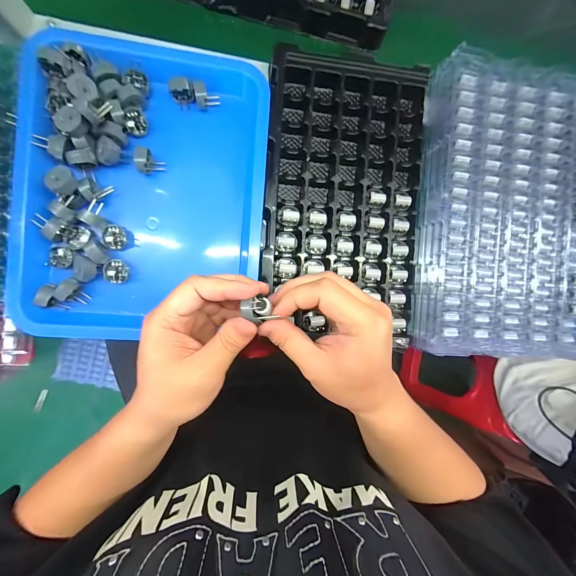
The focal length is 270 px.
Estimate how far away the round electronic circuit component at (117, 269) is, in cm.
32.0
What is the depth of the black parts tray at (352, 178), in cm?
35.0
